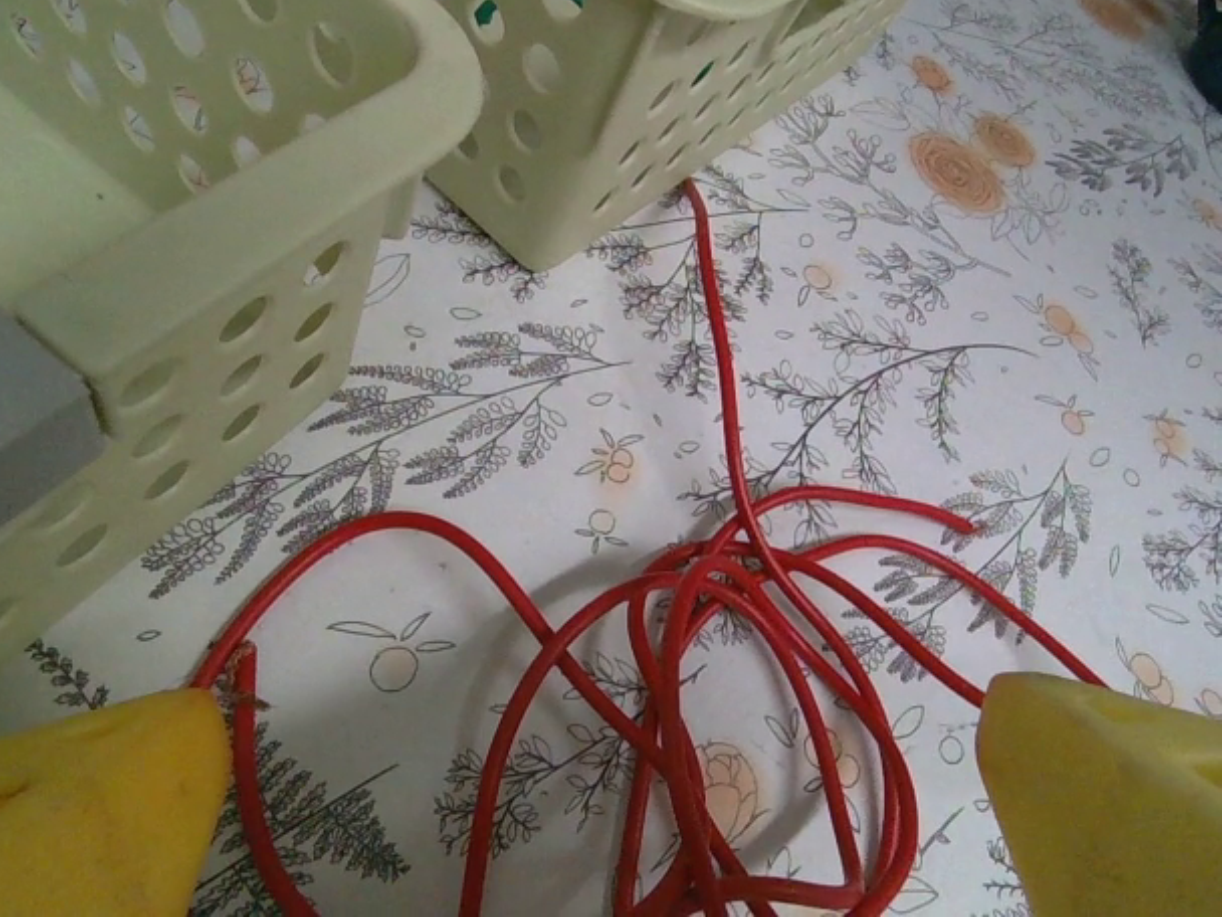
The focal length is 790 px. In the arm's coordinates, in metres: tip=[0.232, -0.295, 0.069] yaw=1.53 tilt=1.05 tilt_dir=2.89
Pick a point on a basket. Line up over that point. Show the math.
Basket: pixel (179, 103)
Spot straight below the gripper: (515, 776)
Offset right in the picture: about -0.074 m
Offset up in the picture: about 0.107 m
Picture right, in the arm's axes = (cos(yaw), sin(yaw)) = (cos(1.53), sin(1.53)) = (0.041, 0.999)
Picture up, in the arm's axes = (-sin(yaw), cos(yaw)) = (-0.999, 0.041)
Move = offset right * picture right + offset up * picture up = -0.074 * (0.041, 0.999) + 0.107 * (-0.999, 0.041) = (-0.110, -0.070) m
Goal = tip + move = (0.232, -0.295) + (-0.110, -0.070) = (0.122, -0.365) m
Length of the move = sqrt((-0.110)^2 + (-0.070)^2) = 0.130 m
Lined up to begin with (within 0.02 m)? 0.130 >= 0.02, so no
